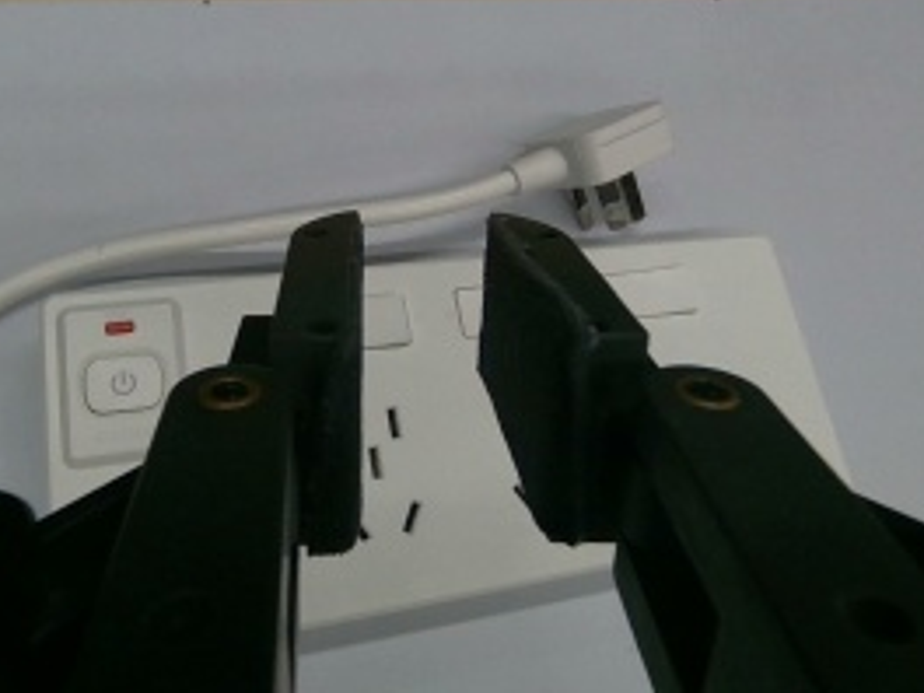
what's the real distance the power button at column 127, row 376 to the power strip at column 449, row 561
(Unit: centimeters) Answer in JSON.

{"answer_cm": 9.0}

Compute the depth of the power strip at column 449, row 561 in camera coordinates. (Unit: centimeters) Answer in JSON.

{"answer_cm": 18.4}

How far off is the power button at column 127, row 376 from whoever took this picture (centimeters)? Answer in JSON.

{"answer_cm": 18.0}

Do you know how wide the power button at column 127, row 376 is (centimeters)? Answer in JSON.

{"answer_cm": 1.8}

